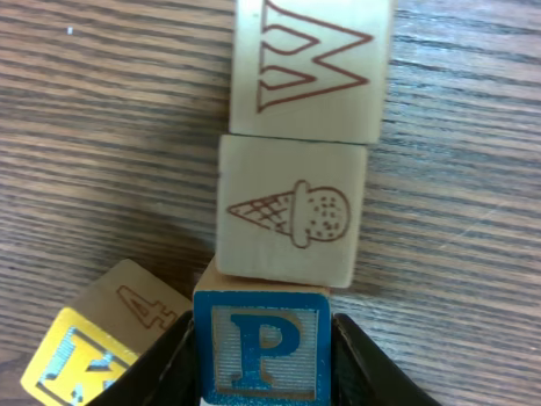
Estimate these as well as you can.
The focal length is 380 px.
- Before the grasp: does the ice-cream block at (x=289, y=180) fit within a 5 cm grip aperture? Return a boolean.
- True
